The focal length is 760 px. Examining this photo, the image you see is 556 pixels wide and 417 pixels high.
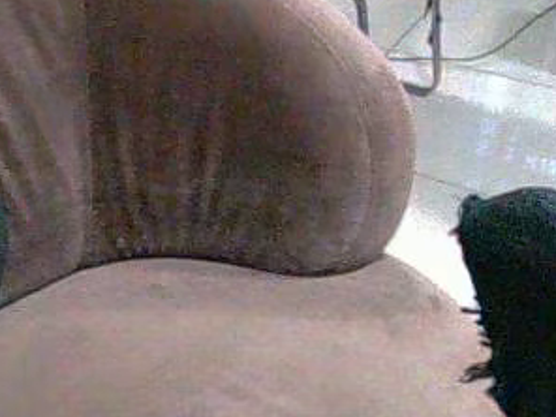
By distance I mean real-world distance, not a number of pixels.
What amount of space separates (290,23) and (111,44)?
0.17 metres

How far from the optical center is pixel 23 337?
2.219ft

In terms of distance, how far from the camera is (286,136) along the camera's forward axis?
2.356 feet

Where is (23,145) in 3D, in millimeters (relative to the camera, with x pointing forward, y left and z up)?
(664, 231, 55)

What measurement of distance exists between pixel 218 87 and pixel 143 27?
9.0 cm

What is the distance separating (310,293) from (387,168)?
0.14m

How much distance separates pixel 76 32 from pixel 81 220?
0.18 m

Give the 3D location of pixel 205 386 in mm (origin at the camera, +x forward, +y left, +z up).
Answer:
(627, 61, -143)

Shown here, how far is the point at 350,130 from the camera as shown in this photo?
715mm

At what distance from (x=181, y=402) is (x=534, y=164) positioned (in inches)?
49.28

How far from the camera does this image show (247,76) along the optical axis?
2.304 ft

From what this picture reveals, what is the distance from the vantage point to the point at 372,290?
0.78 metres

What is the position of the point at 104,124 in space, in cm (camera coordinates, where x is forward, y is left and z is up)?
(71.4, 16.8, 7.9)

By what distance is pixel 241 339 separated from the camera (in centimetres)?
68.7

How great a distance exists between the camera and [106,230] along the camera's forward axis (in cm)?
75.8

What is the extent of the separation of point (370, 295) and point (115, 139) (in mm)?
291

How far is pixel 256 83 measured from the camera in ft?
2.31

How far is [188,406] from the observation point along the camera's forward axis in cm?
60.7
